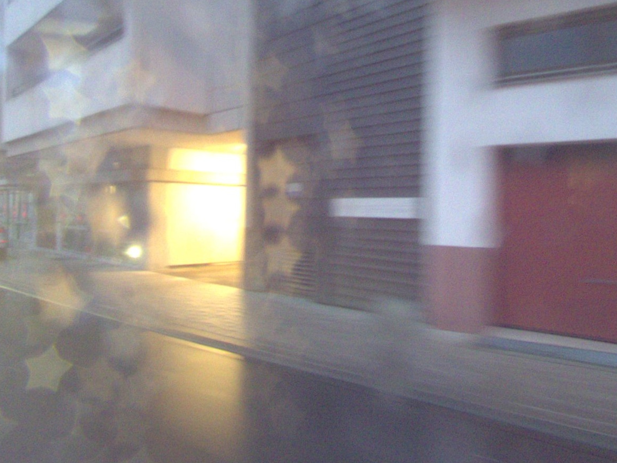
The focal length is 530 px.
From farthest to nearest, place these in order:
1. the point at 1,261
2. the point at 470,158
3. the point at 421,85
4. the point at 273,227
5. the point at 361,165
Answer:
the point at 1,261, the point at 273,227, the point at 361,165, the point at 421,85, the point at 470,158

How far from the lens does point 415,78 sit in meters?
7.08

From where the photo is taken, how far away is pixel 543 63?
572 centimetres

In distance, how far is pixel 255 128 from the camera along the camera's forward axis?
976 centimetres

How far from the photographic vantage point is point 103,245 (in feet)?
51.4

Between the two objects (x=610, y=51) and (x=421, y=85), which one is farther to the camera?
(x=421, y=85)

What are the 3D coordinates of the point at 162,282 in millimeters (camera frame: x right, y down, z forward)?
(-3110, 1057, 11320)

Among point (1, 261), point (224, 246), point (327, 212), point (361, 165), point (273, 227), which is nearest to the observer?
point (361, 165)

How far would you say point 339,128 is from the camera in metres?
8.13

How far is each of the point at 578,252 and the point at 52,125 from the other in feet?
40.4

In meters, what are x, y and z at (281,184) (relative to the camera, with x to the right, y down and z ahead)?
(-0.50, -0.82, 9.40)

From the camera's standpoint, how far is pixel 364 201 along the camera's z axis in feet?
25.5

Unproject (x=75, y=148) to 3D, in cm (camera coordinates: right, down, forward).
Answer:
(-610, -211, 1368)

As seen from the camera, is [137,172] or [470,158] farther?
[137,172]

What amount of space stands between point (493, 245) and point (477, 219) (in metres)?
0.36

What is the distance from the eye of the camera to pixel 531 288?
20.3ft

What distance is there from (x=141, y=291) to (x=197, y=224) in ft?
7.23

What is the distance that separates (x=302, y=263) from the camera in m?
9.07

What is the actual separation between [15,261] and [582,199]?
16.7 meters

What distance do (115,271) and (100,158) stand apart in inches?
155

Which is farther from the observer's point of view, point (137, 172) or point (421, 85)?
point (137, 172)

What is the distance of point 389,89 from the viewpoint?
7.37 metres

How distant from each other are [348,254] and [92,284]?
6233 millimetres
